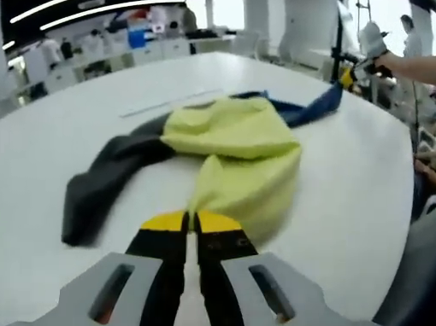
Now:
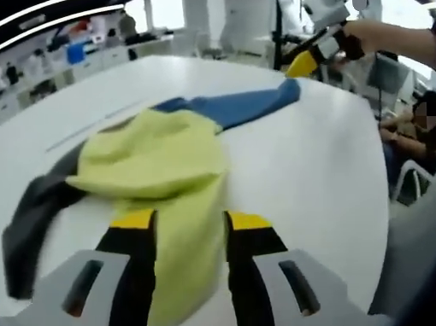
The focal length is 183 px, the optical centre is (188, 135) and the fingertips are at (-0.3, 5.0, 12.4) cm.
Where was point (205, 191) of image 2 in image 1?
[285, 157]
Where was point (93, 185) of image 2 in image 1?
[189, 144]
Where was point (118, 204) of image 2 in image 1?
[208, 161]
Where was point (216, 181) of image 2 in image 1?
[296, 150]
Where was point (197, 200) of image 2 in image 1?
[276, 167]
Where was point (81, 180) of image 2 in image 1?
[177, 139]
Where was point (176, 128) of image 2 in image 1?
[253, 111]
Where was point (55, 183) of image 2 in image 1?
[144, 141]
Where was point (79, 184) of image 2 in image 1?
[174, 142]
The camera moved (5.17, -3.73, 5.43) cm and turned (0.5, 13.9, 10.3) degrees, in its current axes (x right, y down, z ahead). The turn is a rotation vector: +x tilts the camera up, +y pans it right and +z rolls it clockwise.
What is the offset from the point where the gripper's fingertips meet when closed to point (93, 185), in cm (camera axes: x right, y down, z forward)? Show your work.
Same point in image 1: (189, 144)
Lens distortion: too large to triangulate
Depth by eye ≈ 19.0 cm
Right of the camera ≈ -11.4 cm
Down from the camera ≈ 6.0 cm
From the fingertips = (right, down, depth) - fingertips = (-11.4, 6.0, 19.0) - (-0.3, 5.0, 12.4) = (-11.1, 1.0, 6.6) cm
Between the fingers? no
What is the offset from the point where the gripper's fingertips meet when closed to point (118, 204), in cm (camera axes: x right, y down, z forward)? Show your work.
Same point in image 1: (208, 161)
Lens distortion: too large to triangulate
Depth by eye ≈ 19.2 cm
Right of the camera ≈ -8.3 cm
Down from the camera ≈ 8.1 cm
From the fingertips = (right, down, depth) - fingertips = (-8.3, 8.1, 19.2) - (-0.3, 5.0, 12.4) = (-8.0, 3.1, 6.8) cm
Between the fingers? no
